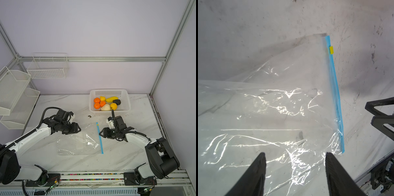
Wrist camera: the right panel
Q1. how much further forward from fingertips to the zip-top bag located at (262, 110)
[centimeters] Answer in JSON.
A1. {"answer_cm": 9.4}

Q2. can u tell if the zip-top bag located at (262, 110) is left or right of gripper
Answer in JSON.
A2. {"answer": "left"}

